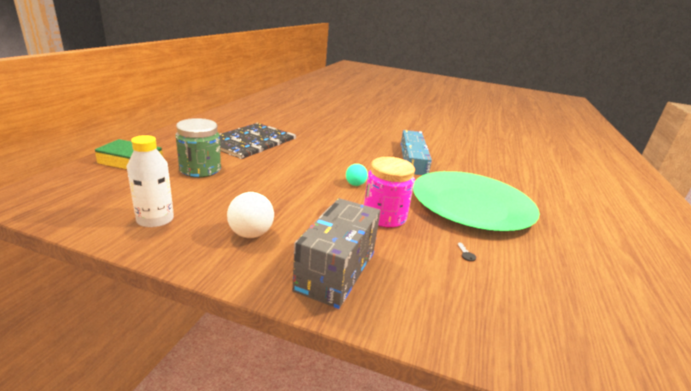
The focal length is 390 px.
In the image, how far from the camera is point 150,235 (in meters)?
0.570

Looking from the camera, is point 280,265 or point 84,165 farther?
point 84,165

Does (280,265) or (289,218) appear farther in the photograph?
(289,218)

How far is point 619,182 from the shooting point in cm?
94.0

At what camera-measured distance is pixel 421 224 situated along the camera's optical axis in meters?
0.675

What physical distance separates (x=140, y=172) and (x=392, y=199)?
0.368 meters

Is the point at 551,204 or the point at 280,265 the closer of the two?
the point at 280,265

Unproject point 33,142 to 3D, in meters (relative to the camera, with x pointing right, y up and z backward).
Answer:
(-0.618, 0.104, -0.781)

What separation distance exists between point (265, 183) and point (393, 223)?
265 millimetres

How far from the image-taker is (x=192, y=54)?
1156mm

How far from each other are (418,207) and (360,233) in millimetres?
267

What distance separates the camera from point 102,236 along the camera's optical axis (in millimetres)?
555

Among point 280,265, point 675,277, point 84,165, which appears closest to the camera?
point 280,265

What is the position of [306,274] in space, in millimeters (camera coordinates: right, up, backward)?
(-47, -95, -473)

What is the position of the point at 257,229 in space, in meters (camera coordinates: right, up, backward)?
(-0.125, -0.048, -0.559)

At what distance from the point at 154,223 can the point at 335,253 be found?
0.308 meters

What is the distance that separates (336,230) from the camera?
0.492 meters

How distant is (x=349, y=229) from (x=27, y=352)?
86.1 cm

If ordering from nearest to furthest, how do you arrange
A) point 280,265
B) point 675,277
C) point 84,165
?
point 280,265 < point 675,277 < point 84,165

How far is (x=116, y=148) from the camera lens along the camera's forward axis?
75.1cm

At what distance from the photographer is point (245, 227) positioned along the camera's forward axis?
21.76 inches

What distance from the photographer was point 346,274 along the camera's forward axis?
18.23 inches

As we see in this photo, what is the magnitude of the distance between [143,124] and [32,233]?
22.00 inches
